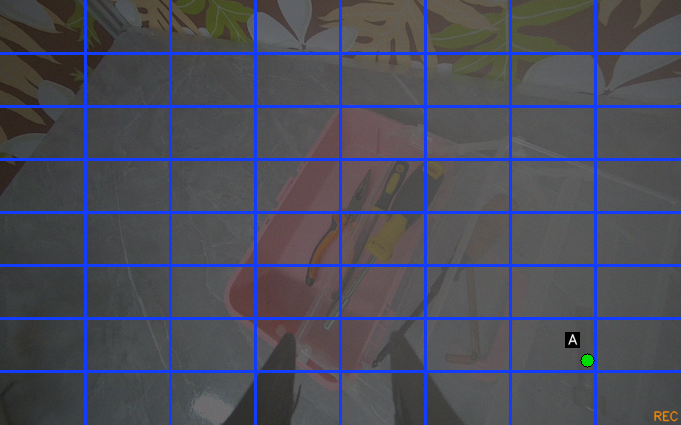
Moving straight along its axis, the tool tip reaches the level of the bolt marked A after 1.5 in.
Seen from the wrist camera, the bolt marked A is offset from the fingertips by 6.7 in to the right.
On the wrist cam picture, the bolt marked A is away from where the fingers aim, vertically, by 2.7 in down.
